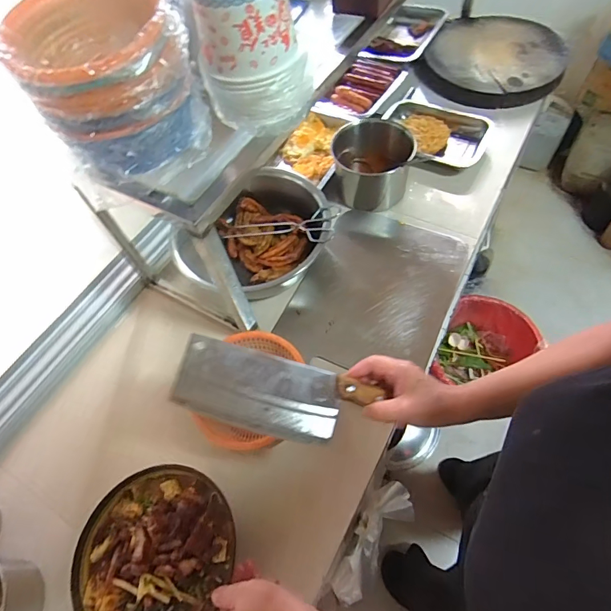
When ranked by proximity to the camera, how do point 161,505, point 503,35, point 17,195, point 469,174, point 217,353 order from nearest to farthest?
1. point 217,353
2. point 161,505
3. point 469,174
4. point 503,35
5. point 17,195

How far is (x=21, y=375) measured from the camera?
798 mm

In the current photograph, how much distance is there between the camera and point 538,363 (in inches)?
19.03

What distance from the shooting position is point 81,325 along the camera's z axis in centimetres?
83.7

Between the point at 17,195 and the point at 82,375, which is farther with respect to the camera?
the point at 17,195

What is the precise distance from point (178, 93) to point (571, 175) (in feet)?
6.879

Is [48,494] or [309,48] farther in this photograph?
[309,48]

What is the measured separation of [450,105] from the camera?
1093 millimetres

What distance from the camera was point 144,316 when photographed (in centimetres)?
85.3

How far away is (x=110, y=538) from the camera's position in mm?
579

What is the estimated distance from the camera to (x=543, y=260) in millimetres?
1807

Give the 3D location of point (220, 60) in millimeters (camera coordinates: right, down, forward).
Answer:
(-106, -306, 508)

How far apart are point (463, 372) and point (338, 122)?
90.1 centimetres

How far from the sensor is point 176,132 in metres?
0.515

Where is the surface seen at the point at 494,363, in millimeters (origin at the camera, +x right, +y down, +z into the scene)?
(625, 192, 1362)

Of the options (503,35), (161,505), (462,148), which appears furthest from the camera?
(503,35)

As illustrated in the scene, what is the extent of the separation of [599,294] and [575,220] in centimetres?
36.3

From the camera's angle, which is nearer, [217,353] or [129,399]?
[217,353]

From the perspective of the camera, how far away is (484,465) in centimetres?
88.7

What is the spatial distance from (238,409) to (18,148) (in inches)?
78.63

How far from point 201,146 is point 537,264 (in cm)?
171.0

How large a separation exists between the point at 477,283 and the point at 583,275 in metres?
0.634

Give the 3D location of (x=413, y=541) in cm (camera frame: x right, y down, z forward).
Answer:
(33.1, 71.7, 127.9)
